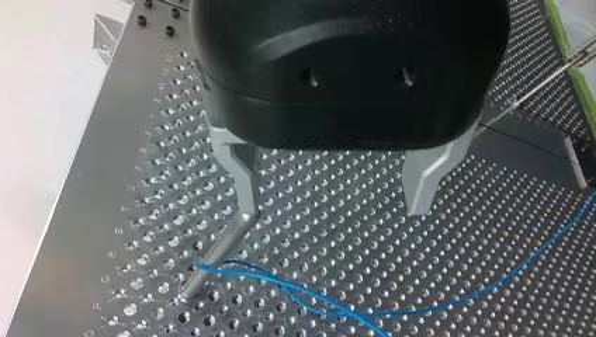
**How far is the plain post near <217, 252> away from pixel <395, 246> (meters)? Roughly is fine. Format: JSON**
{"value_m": 0.25}

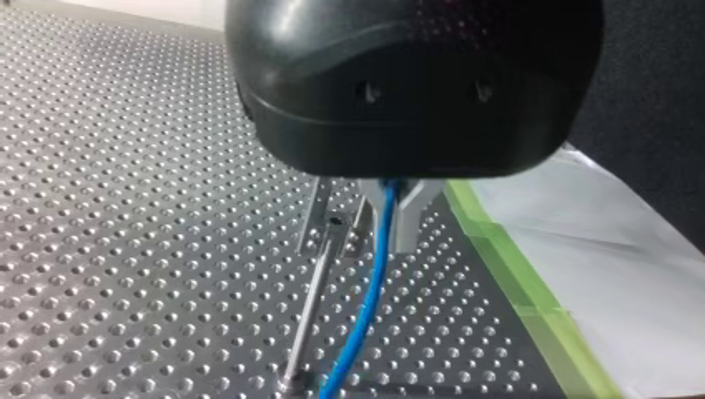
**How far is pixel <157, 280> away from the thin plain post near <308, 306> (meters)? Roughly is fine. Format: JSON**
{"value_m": 0.13}

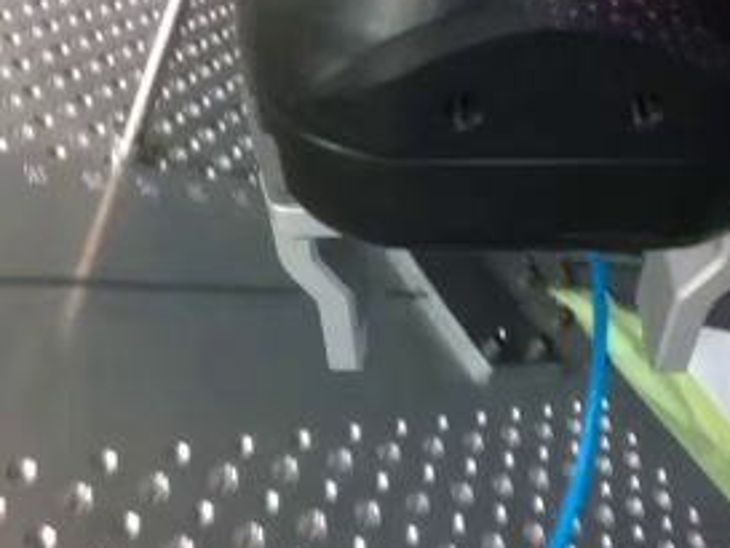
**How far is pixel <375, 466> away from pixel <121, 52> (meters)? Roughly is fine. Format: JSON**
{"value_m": 0.25}

